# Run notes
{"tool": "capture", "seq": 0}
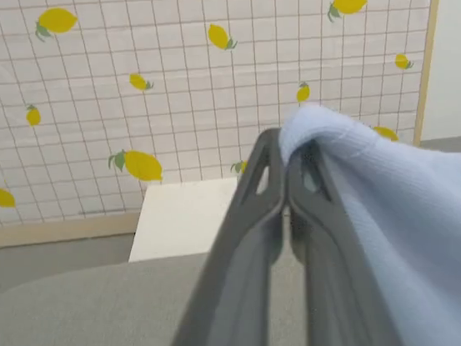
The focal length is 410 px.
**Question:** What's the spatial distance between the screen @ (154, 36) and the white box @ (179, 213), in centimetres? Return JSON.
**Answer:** {"answer_cm": 38.5}

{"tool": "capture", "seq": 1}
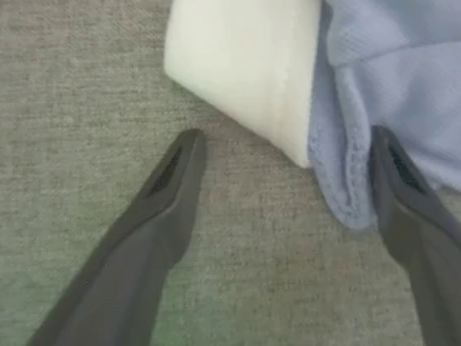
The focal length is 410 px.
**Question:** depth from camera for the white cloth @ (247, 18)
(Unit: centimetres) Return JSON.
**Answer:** {"answer_cm": 9.3}

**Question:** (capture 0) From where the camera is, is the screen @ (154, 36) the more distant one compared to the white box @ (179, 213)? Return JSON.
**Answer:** {"answer": false}

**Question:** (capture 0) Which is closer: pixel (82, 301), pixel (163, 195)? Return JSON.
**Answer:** {"answer": "pixel (82, 301)"}

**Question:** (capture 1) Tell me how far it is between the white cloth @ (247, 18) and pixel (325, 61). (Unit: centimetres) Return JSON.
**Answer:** {"answer_cm": 2.1}

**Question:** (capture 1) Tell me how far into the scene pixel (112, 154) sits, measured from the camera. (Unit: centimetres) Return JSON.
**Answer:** {"answer_cm": 10.0}

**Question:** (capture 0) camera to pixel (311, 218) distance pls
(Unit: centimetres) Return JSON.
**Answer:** {"answer_cm": 7.6}

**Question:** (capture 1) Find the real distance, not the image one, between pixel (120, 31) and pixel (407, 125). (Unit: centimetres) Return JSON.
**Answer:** {"answer_cm": 7.3}

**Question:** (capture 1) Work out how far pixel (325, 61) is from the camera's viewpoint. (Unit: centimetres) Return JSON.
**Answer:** {"answer_cm": 9.2}

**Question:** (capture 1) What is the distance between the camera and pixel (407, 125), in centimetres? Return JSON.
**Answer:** {"answer_cm": 9.3}

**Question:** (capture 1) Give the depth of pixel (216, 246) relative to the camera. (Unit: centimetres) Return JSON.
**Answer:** {"answer_cm": 9.9}

